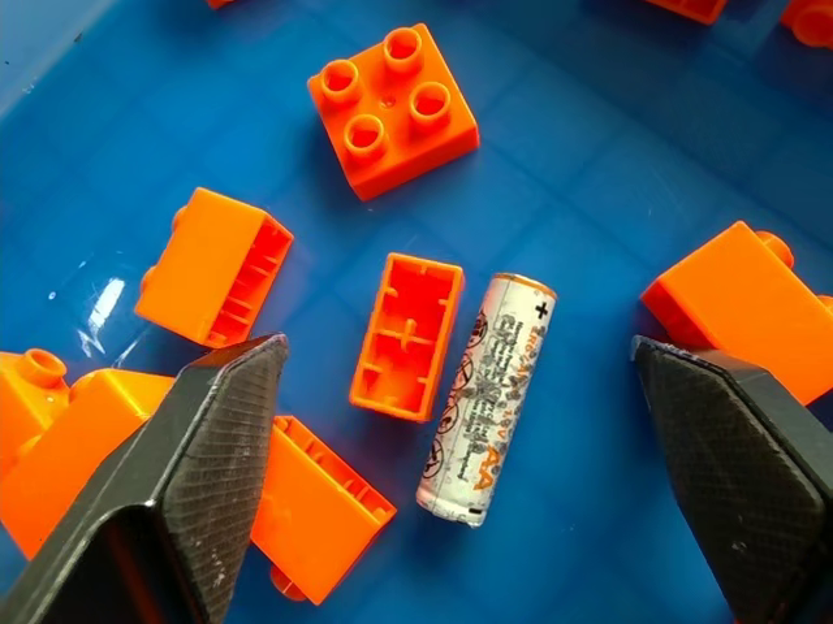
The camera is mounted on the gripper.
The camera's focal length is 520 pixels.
Query: Can I get the width of the battery? No need to be exact.
Result: 13 millimetres.
Query: The battery length? No need to be exact.
Result: 47 millimetres.
Query: How far does the battery sit from the upturned orange brick? No need to be exact.
Result: 21 millimetres.
Query: Find the distance between the upturned orange brick and the camera. No need to be exact.
Result: 105 millimetres.
